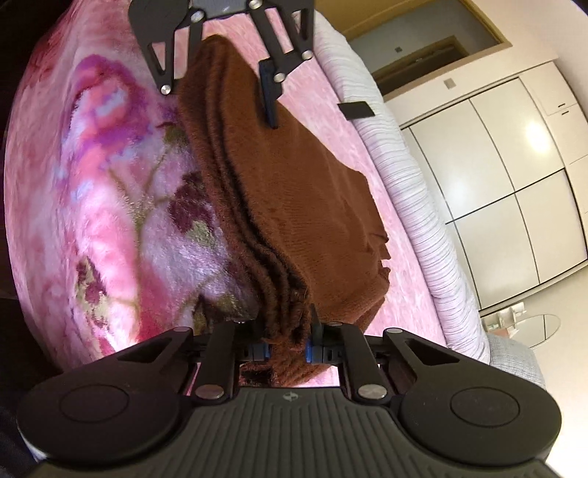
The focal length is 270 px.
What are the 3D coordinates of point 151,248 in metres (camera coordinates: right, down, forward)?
(-0.074, -0.002, 0.129)

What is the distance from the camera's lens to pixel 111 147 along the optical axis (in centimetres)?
11.8

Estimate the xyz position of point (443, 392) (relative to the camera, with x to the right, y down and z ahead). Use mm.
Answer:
(36, 34, 52)

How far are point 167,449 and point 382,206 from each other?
0.742 metres

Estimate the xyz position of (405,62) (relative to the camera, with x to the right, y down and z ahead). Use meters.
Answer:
(1.274, -2.163, 2.363)

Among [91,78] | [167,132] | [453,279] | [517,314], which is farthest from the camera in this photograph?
[517,314]

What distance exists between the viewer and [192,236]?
0.149 metres

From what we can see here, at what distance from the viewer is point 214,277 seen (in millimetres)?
152

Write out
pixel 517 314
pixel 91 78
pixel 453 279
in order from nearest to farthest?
pixel 91 78, pixel 453 279, pixel 517 314

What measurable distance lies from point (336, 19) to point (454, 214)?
73.99 inches

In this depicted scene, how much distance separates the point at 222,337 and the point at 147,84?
0.177 metres

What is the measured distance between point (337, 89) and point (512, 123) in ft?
5.803

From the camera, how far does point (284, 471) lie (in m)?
0.035

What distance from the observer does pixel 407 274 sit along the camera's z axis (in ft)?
2.241

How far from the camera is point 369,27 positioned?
1743 millimetres

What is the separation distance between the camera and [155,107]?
149mm

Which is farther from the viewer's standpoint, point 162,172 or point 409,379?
point 162,172

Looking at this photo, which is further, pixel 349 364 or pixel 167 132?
pixel 167 132

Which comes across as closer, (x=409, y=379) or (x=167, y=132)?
(x=409, y=379)

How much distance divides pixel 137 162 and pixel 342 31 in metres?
2.500

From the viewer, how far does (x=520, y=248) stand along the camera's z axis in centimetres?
172.9

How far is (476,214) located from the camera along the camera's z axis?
1850 millimetres

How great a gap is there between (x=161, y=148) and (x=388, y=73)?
330.6cm
